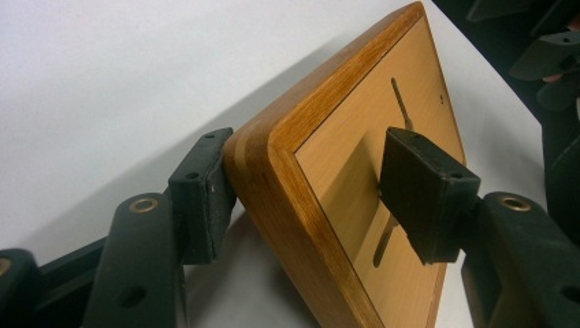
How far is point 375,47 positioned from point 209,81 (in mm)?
82

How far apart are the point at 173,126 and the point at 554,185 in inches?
16.45

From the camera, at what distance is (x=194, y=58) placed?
0.152 m

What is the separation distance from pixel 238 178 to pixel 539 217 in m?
0.069

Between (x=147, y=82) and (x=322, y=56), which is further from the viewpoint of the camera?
(x=322, y=56)

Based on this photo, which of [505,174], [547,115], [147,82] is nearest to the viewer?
[147,82]

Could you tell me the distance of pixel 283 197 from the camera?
71 millimetres

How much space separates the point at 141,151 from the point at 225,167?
56mm

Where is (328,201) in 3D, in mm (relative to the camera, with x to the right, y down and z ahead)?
(10, 10, 79)

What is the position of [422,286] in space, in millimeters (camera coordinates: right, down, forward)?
(57, 52, 127)

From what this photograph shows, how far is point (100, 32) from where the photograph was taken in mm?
130

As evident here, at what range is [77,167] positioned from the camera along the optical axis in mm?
104

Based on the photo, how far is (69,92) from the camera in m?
0.113

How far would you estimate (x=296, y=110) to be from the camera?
7.7cm

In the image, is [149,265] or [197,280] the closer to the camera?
[149,265]

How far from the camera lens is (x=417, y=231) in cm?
8.1

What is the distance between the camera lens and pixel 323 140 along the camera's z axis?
8.1cm

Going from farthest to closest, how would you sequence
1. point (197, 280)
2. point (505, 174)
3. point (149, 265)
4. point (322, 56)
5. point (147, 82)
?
point (505, 174) > point (322, 56) > point (147, 82) > point (197, 280) > point (149, 265)

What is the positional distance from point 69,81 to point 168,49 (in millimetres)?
47

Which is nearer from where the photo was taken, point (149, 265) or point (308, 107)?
point (149, 265)

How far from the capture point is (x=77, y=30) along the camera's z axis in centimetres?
12.5

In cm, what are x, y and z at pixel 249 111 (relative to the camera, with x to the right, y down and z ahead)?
(-2.1, -2.8, 15.6)

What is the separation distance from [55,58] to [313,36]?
0.524 feet
